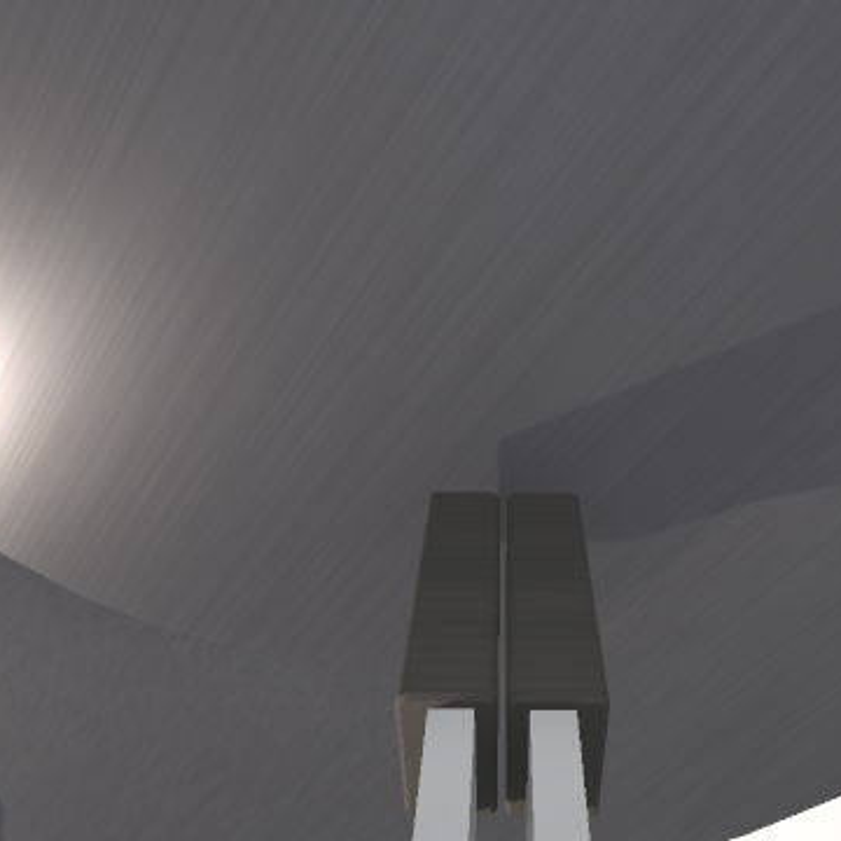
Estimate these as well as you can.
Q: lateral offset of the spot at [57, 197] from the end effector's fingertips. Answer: 5.0 cm left
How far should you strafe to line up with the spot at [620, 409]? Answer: 1.5 cm right
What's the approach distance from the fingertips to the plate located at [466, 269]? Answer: 0.6 cm
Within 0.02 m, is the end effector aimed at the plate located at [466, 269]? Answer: no
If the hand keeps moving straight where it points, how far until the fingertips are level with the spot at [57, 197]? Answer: 0.5 cm
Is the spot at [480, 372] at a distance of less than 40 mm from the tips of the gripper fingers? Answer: yes
